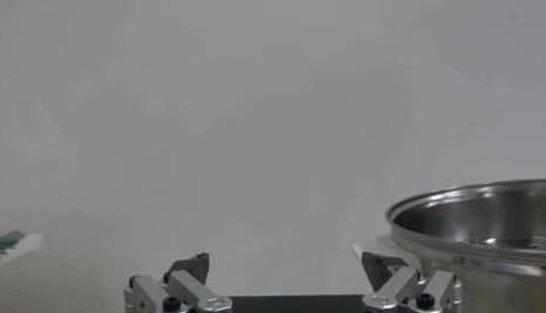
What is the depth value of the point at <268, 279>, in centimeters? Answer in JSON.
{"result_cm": 66.3}

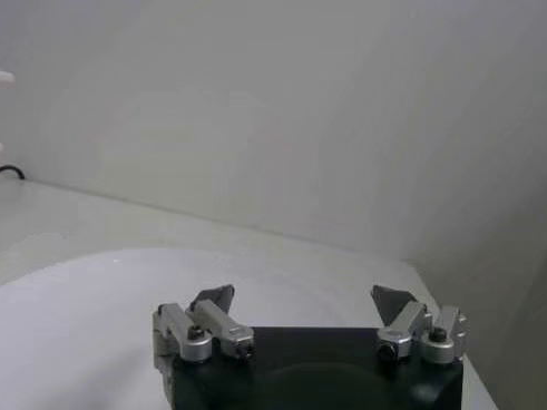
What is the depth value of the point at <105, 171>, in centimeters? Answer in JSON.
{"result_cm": 60.7}

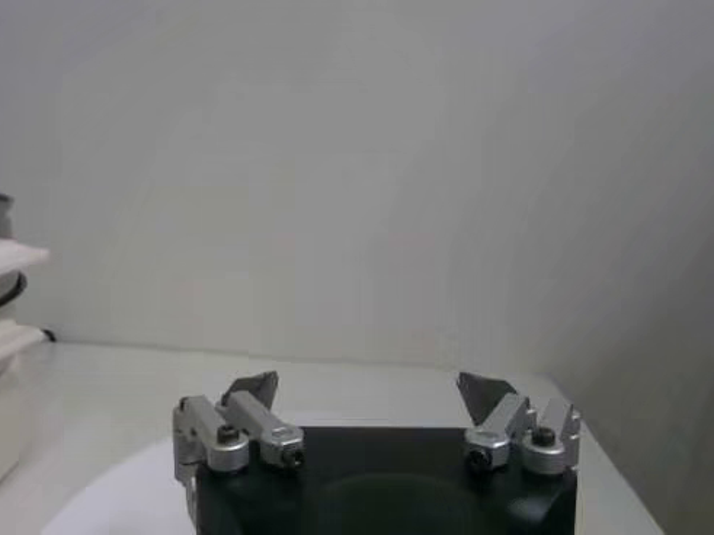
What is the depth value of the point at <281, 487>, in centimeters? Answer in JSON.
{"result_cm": 13.3}

